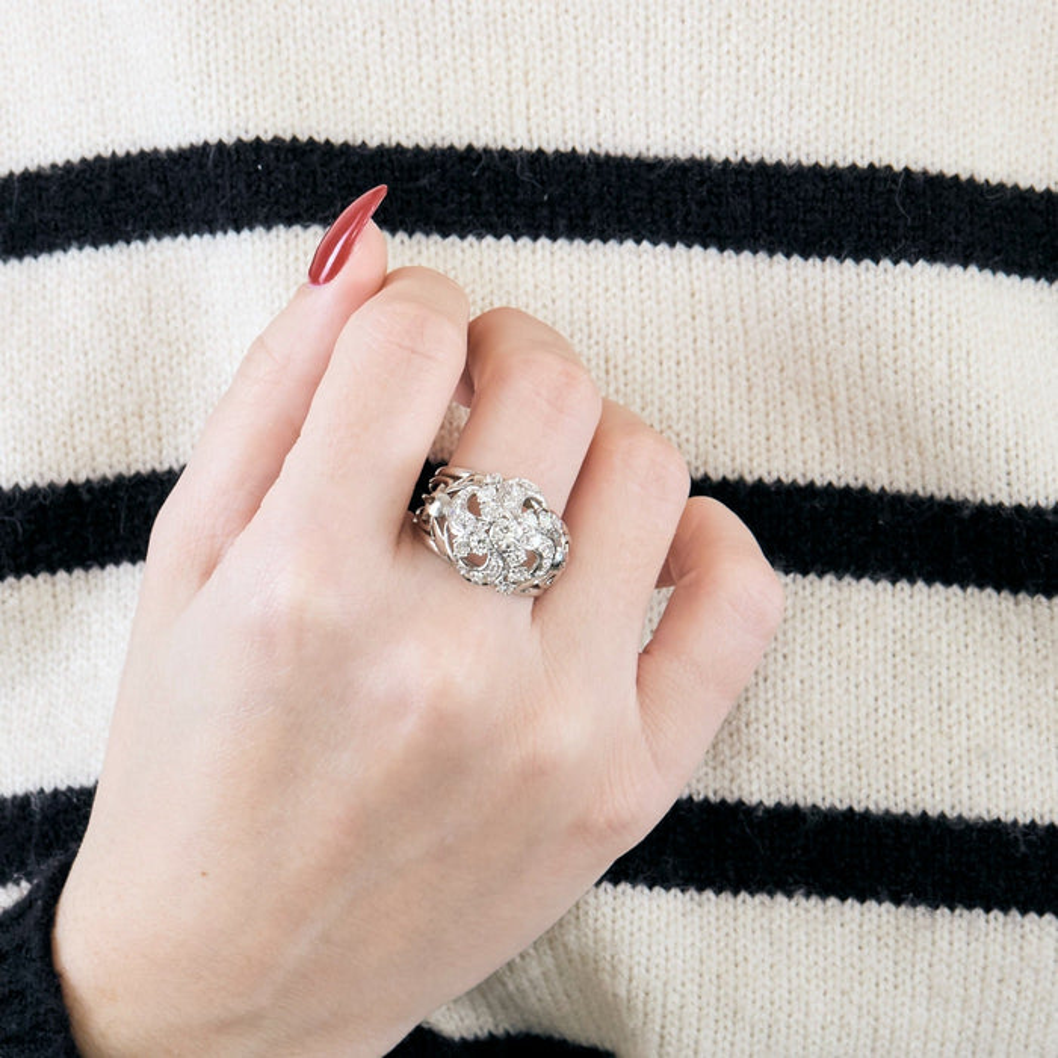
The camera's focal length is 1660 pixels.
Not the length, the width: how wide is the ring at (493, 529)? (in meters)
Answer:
0.023 m
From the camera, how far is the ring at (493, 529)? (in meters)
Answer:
0.237 m
